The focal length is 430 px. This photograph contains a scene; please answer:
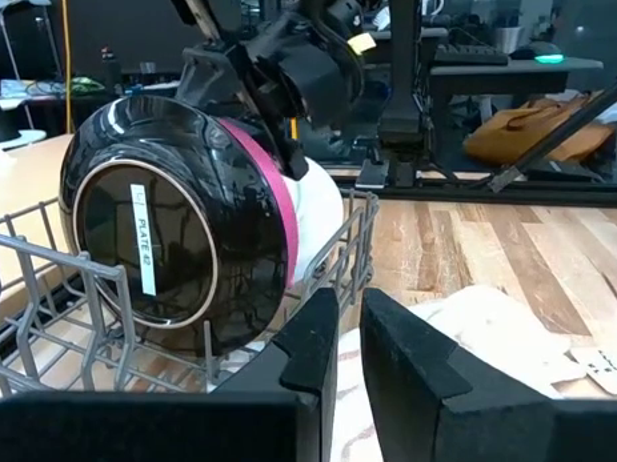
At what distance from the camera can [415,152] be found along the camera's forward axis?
0.75m

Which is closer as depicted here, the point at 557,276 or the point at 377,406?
the point at 377,406

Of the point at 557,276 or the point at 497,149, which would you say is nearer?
the point at 557,276

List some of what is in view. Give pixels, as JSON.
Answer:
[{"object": "dark red plate", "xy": [180, 242]}]

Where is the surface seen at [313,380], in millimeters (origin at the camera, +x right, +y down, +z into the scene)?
(1, 21, 62)

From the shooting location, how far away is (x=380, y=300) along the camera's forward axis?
0.313 ft

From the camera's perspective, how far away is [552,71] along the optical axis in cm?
105.3

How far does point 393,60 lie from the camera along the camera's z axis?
2.172 feet

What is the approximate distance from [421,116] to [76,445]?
2.339ft

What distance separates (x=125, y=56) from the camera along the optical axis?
2.86 meters

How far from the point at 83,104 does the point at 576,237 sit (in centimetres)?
289.6

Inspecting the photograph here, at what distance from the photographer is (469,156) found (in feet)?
6.25

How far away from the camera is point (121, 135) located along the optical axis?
0.920 ft

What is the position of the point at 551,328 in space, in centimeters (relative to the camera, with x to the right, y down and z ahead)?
(24.0, 9.7, 43.1)

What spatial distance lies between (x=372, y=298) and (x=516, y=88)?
3.836 ft

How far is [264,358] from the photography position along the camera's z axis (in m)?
0.07

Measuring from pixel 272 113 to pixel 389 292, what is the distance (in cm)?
25.8

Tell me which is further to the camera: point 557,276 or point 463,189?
point 463,189
